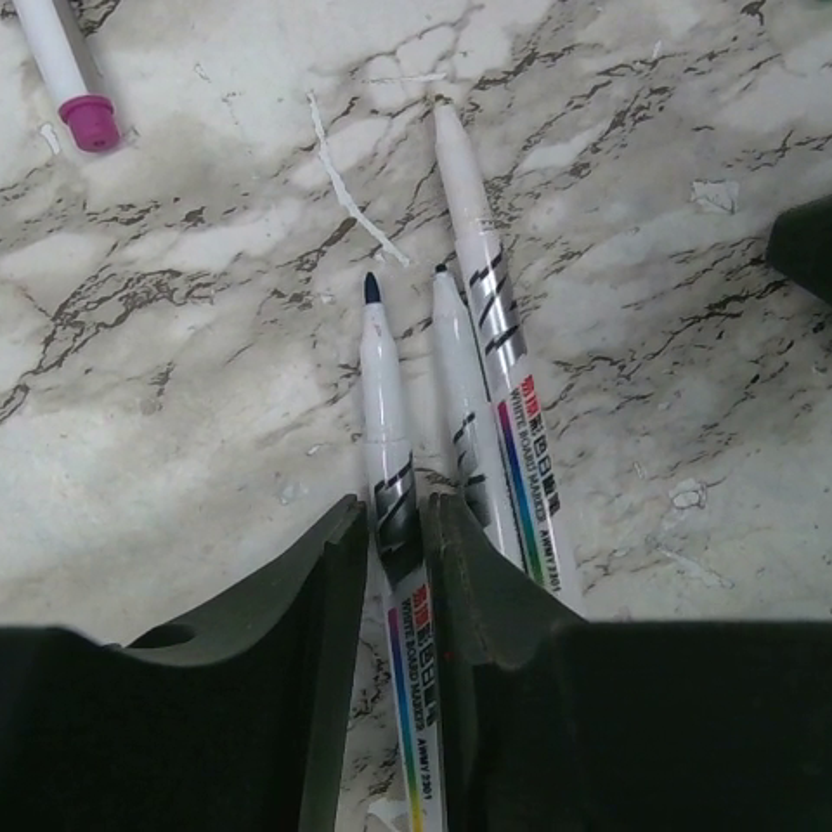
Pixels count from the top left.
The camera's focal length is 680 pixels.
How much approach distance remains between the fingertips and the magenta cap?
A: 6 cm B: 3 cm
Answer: A
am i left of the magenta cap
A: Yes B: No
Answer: B
